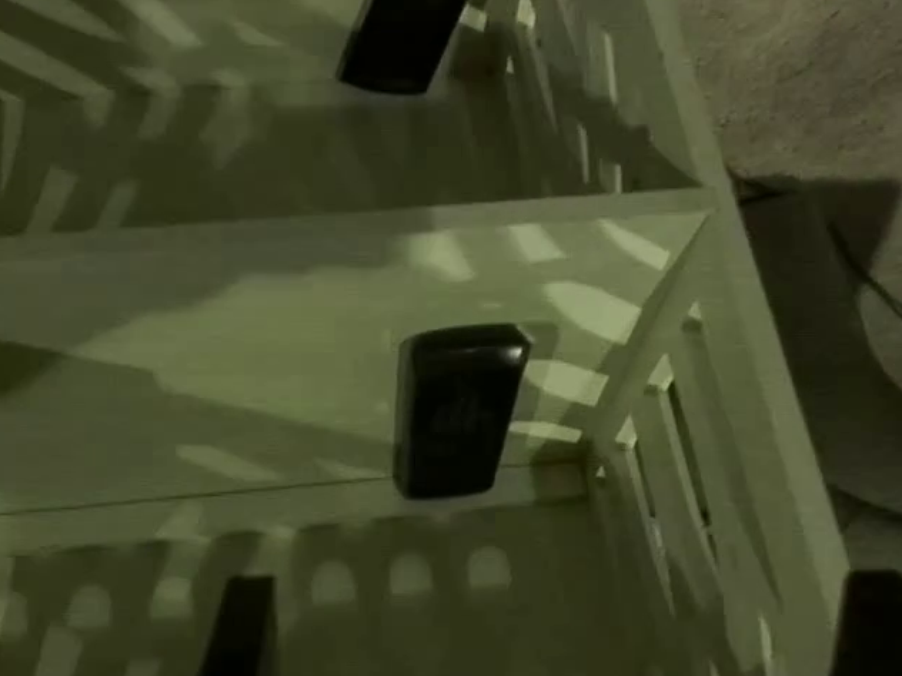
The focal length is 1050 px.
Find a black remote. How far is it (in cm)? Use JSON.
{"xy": [463, 410], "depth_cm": 49.1}
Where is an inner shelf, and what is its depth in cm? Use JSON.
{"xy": [273, 348], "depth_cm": 45.8}
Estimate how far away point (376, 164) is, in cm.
71.1
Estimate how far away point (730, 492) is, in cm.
41.0
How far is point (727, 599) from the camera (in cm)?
42.6
